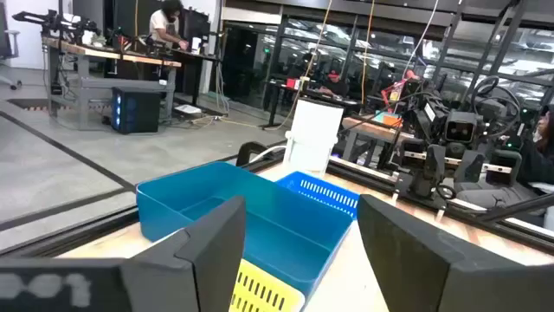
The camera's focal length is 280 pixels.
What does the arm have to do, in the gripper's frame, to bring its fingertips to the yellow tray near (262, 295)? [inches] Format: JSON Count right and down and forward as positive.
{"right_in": -1.0, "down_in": 6.3, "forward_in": 4.5}
